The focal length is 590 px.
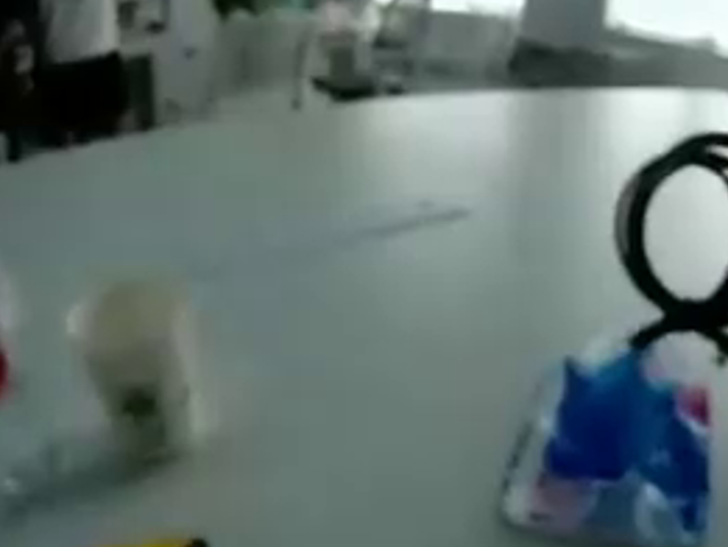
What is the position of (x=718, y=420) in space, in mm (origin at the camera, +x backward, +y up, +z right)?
(-306, -91, 212)

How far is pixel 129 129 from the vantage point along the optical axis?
2514 mm

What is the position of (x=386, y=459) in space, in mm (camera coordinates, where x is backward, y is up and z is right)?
(-302, -97, 9)

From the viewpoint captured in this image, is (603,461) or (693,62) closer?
(603,461)

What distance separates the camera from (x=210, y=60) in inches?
79.77

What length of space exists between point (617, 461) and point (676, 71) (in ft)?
8.20

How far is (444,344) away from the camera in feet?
1.30

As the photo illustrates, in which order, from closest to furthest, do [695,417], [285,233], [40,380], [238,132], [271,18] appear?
[695,417] → [40,380] → [285,233] → [238,132] → [271,18]

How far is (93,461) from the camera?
300mm

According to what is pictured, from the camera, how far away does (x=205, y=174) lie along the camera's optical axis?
2.479 feet

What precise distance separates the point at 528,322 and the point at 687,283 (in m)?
0.17

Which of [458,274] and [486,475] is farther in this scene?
[458,274]

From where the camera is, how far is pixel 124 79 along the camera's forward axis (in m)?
2.39

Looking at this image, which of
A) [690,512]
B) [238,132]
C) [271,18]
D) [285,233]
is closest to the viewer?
[690,512]

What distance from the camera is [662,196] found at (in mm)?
681

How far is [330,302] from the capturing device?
1.485ft

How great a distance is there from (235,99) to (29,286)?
1.80m

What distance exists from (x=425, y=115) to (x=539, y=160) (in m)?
0.32

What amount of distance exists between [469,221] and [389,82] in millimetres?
2217

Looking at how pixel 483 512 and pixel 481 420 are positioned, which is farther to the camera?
pixel 481 420

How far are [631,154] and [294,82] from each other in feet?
5.46

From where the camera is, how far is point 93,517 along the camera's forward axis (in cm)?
26.5

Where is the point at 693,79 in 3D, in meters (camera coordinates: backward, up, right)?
(-2.150, 0.859, 1.355)
